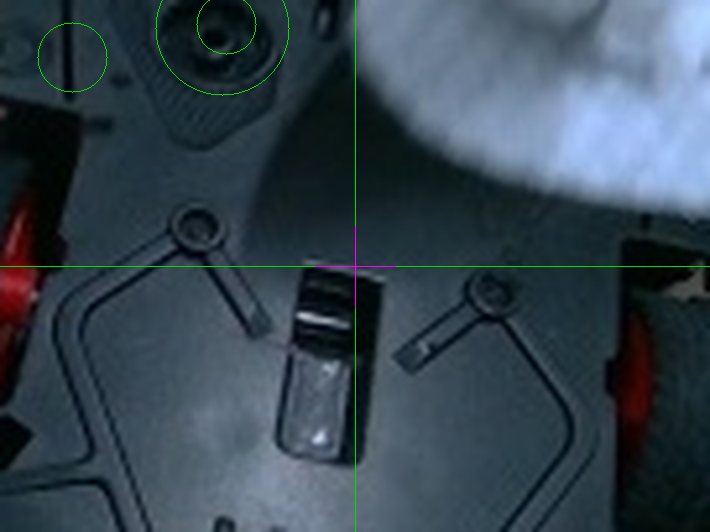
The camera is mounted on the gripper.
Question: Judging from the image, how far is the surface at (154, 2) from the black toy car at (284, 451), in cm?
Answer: About 3.7 cm

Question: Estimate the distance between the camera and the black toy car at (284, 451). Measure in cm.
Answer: About 7.6 cm

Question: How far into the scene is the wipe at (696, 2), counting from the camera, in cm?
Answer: About 9.4 cm

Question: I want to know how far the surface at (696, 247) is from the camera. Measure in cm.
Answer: About 9.0 cm

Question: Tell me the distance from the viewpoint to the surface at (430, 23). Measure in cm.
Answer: About 8.4 cm

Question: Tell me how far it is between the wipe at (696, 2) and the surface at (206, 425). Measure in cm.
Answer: About 5.2 cm

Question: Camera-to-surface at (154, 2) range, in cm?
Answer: About 8.8 cm

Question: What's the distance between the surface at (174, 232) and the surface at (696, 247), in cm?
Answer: About 3.9 cm

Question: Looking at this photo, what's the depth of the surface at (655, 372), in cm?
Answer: About 8.3 cm

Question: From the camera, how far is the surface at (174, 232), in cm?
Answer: About 8.0 cm

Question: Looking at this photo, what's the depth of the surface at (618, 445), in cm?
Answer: About 8.4 cm

